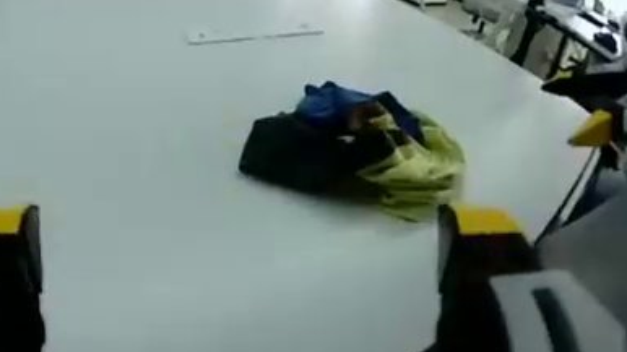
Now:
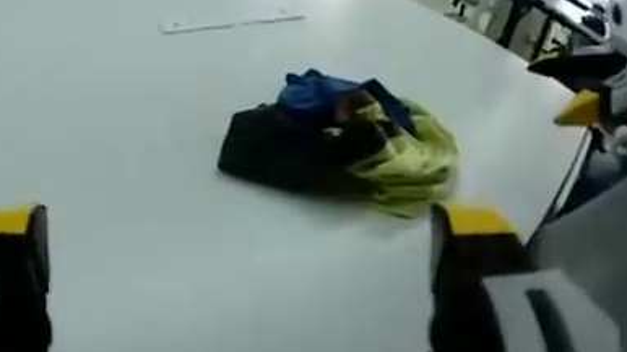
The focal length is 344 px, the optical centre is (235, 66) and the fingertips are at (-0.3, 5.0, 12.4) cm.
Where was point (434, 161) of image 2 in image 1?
[440, 168]
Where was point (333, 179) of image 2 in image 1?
[347, 183]
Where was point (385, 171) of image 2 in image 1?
[393, 175]
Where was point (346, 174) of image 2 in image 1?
[357, 178]
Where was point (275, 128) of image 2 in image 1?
[294, 135]
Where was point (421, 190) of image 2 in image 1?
[427, 195]
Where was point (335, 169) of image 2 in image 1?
[348, 173]
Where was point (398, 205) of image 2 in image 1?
[405, 208]
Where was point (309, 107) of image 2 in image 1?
[325, 116]
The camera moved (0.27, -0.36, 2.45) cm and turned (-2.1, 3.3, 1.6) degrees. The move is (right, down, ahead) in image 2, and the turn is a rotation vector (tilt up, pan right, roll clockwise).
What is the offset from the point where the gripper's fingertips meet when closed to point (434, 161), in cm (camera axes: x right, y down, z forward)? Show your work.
Same point in image 1: (440, 168)
Lens distortion: too large to triangulate
Estimated depth ≈ 29.2 cm
Right of the camera ≈ 19.9 cm
Down from the camera ≈ 9.5 cm
Offset = (right, down, depth) − fingertips = (19.9, 9.5, 29.2) − (-0.3, 5.0, 12.4) = (20.2, 4.5, 16.8) cm
Between the fingers? no
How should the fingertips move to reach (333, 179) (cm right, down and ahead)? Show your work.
Same point in image 1: (347, 183)
Lens distortion: too large to triangulate
Estimated depth ≈ 31.4 cm
Right of the camera ≈ 9.6 cm
Down from the camera ≈ 11.1 cm
Offset = (right, down, depth) − fingertips = (9.6, 11.1, 31.4) − (-0.3, 5.0, 12.4) = (9.9, 6.1, 19.0) cm
Between the fingers? no
